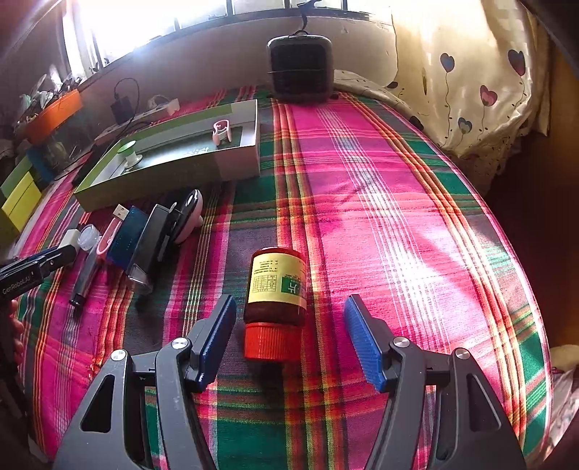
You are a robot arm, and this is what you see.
Taking 0.2 meters as the threshold, is pixel [458, 111] beyond it from the camera?

yes

Can you measure pixel [322, 169] to pixel [304, 364], in m? Leave out the unit.

0.171

distance from camera to pixel [322, 169], in m? Leave out the unit.

0.206

camera to pixel [298, 219] distance pls
Answer in m. Leave out the unit.

0.169

